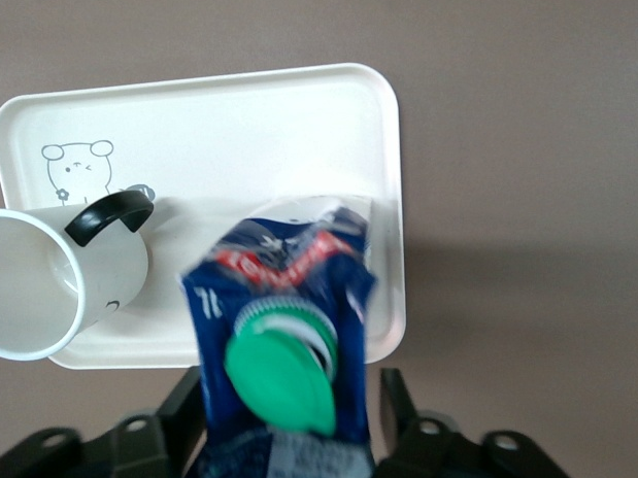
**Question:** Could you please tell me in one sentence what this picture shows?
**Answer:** A blue carton with a green cap is between the dark jaws of a gripper, in front of a white tray and a white cup with a black handle.

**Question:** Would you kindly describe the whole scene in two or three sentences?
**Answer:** A white tray with rounded corners and a simple line drawing of an animal lies on a plain brownish-grey surface. A white cup with a black handle lies on its side at the left, partly over the tray. In the foreground, a mostly blue carton with red lettering and a green cap sits between two black gripper jaws.

**Question:** the cup near (53, 286) further than 42cm from cam
(yes/no)
**Answer:** No.

